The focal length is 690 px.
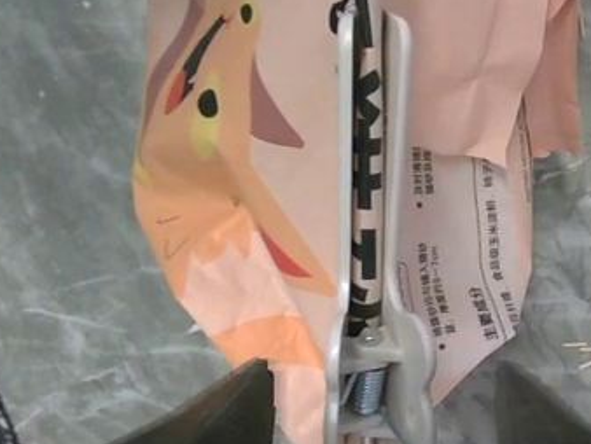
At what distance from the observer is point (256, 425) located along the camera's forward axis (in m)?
0.135

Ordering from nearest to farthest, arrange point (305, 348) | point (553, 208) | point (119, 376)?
point (305, 348)
point (553, 208)
point (119, 376)

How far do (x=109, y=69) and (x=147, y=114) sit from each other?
0.345 ft

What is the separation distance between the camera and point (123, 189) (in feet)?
1.060

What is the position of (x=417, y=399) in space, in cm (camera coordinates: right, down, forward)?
(2.4, 3.6, 13.6)

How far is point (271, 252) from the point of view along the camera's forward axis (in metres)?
0.186

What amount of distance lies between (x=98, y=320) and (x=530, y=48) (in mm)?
225

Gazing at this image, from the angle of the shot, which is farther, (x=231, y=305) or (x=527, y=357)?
(x=527, y=357)

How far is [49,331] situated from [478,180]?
0.218 metres

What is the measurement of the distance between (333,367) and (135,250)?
0.198 m

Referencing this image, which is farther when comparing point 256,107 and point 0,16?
point 0,16

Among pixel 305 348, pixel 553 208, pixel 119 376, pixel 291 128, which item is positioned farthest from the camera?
pixel 119 376

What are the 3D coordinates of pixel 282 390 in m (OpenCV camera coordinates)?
(-0.004, 0.048, 0.197)

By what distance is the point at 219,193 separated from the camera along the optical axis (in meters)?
0.213

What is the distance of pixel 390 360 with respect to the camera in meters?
0.139

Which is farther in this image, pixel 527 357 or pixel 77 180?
pixel 77 180

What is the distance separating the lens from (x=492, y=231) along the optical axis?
0.213 m

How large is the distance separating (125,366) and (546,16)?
0.763 feet

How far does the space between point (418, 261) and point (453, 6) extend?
7.1 cm

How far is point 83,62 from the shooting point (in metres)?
0.329

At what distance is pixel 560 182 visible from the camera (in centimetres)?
26.3

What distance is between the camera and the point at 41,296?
1.100 ft

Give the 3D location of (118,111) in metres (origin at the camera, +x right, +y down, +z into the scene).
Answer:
(-0.076, -0.048, 0.324)
